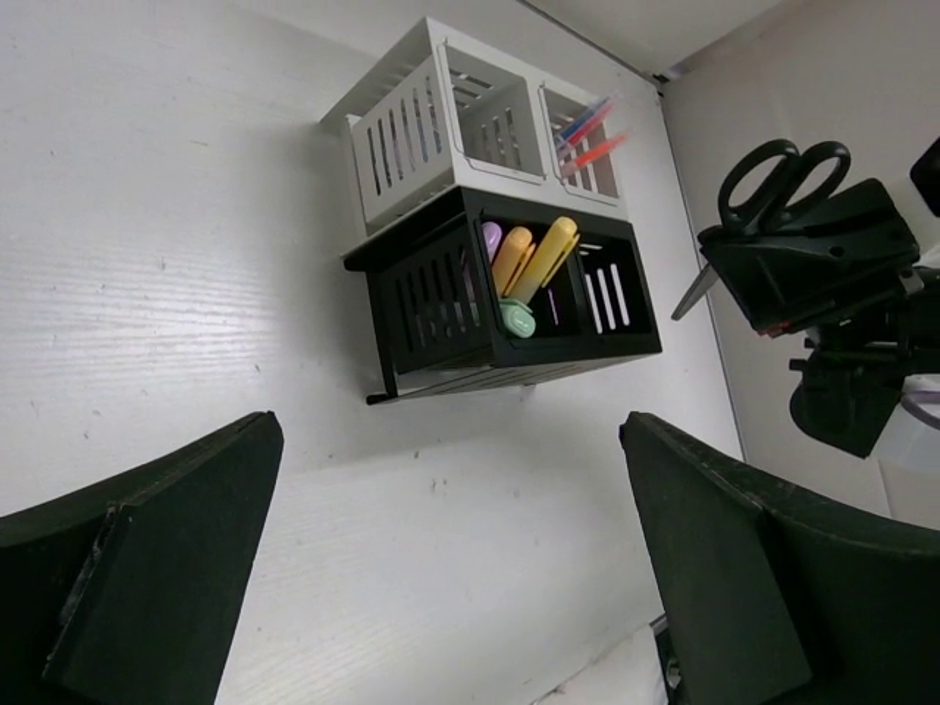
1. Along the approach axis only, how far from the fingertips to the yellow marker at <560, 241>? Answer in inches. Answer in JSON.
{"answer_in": 7.9}
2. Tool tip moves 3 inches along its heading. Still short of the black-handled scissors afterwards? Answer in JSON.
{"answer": true}
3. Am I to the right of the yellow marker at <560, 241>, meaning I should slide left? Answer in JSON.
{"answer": false}
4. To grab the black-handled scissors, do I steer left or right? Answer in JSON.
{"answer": "right"}
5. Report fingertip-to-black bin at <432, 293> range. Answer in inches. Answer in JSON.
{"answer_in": 8.7}
